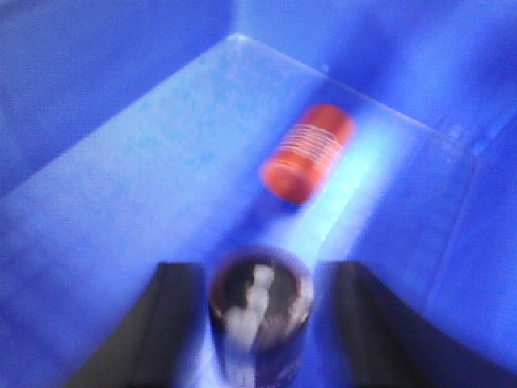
Towing the dark brownish cylindrical capacitor and the red cylinder at (308, 151) away from the lens together, is the red cylinder at (308, 151) the trailing one? Answer in JSON. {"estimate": "no"}
To touch the dark brownish cylindrical capacitor, would the camera have to travel farther than the red cylinder at (308, 151) is from it? Answer in JSON. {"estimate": "no"}
Using the usual image convention with the origin at the top-left corner, which has a smaller row index: the red cylinder at (308, 151) or the dark brownish cylindrical capacitor? Answer in JSON. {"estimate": "the red cylinder"}
